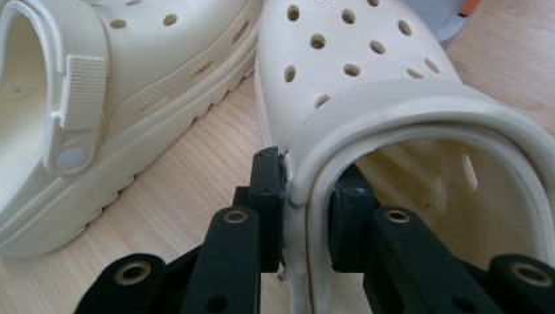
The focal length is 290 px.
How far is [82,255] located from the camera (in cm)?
19.6

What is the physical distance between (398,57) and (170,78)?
12.7 cm

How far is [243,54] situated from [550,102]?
0.193 m

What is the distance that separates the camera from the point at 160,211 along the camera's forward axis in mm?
195

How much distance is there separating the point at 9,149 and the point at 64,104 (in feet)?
0.342

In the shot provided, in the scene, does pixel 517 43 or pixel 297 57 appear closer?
pixel 297 57

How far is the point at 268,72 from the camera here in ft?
0.463

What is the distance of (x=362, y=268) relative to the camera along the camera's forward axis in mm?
80

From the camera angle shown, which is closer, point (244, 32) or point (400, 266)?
point (400, 266)

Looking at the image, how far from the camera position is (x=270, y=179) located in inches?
3.31

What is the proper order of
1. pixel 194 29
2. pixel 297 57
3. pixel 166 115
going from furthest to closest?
pixel 166 115
pixel 194 29
pixel 297 57

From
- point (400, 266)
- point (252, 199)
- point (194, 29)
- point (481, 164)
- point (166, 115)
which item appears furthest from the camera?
point (166, 115)

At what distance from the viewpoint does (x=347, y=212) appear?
3.00 inches

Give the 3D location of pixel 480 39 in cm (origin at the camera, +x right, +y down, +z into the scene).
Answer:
(13.6, -7.9, 19.2)

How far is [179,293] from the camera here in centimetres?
6.2

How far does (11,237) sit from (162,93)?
12.0cm

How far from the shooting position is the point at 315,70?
4.69 inches

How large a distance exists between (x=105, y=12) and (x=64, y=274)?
0.171 metres

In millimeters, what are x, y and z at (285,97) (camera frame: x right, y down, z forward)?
(3, -25, 122)

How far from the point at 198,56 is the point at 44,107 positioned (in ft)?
0.399

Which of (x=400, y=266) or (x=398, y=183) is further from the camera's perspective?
(x=398, y=183)

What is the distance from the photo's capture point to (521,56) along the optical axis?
0.183 meters

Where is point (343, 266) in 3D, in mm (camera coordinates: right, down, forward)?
(19, 31, 80)
